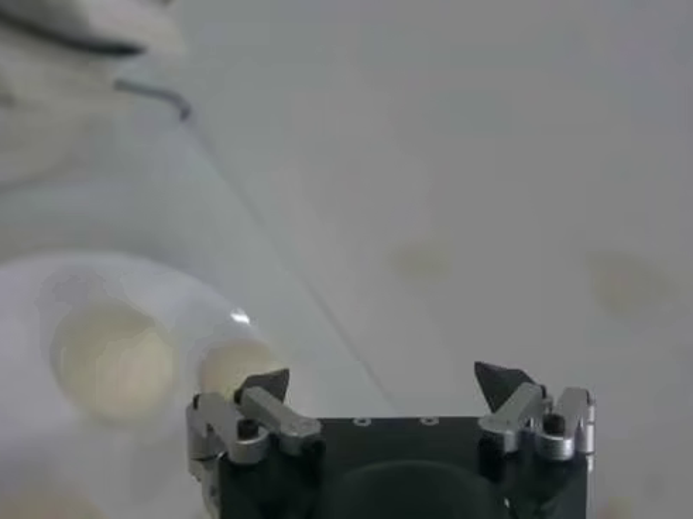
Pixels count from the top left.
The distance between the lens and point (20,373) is 28.6 cm.
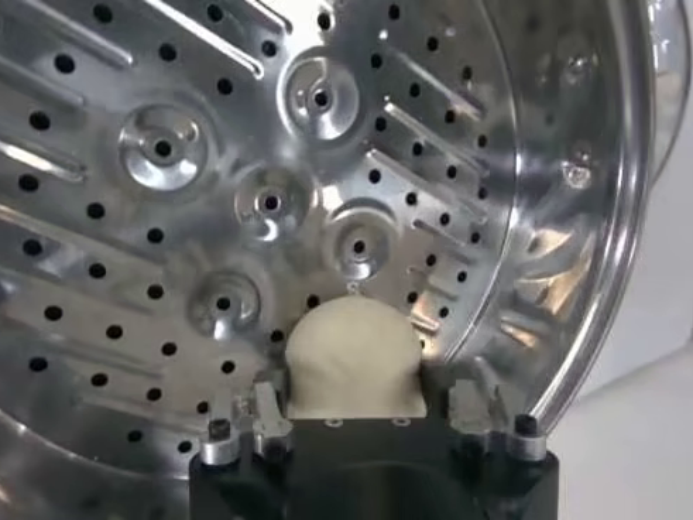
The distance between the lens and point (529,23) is 21.8 cm.
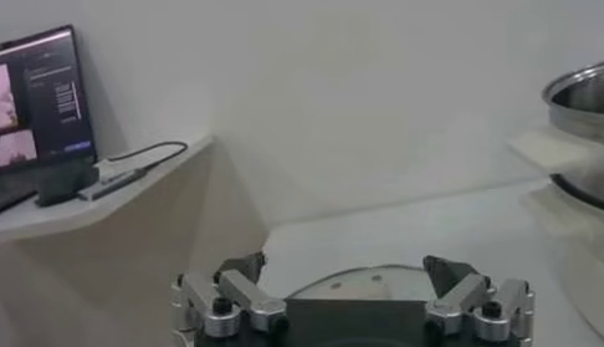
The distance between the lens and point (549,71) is 62.4 cm.
